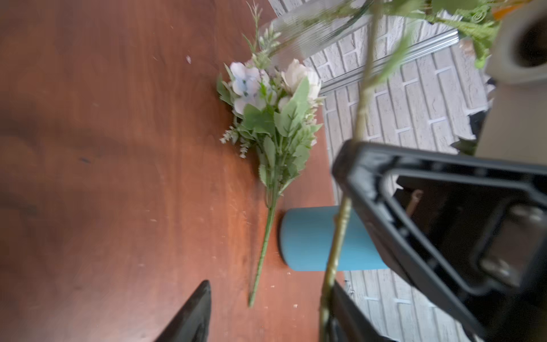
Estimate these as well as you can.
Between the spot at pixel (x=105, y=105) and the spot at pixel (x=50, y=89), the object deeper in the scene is the spot at pixel (x=105, y=105).
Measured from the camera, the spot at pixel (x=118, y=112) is 0.139 meters away.
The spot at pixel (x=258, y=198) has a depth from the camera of 0.281 meters.
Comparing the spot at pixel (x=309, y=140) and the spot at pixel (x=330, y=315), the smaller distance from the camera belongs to the spot at pixel (x=330, y=315).
